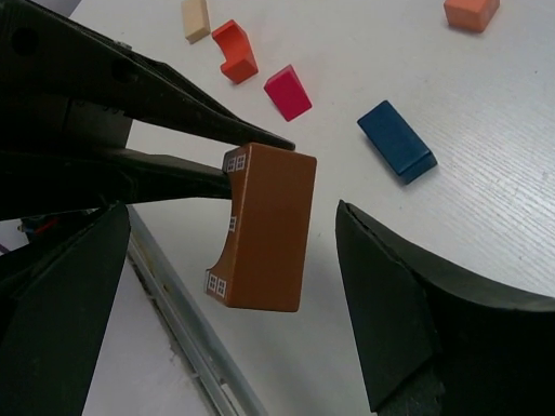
the depth move for the arch block located at (273, 227) to reach the red block located at (288, 92), relative to the camera, is farther
The arch block located at (273, 227) is the target; the vertical direction the blue block located at (395, 142) needs to travel in the image is down.
In image terms, to be aligned with the gripper, the blue block located at (395, 142) must travel to the left.
the depth move for the blue block located at (395, 142) to reach the arch block located at (273, 227), relative to the camera, is closer
Left/right direction to push the orange L-shaped block located at (235, 51) to the blue block located at (395, 142): right.
To align with the gripper, the red block located at (288, 92) must be shifted in the image frame to the left.
direction to move the arch block located at (273, 227) to reach the blue block located at (395, 142), left or right: right
the orange L-shaped block located at (235, 51) is the destination; in depth from the camera, the arch block located at (273, 227) goes farther
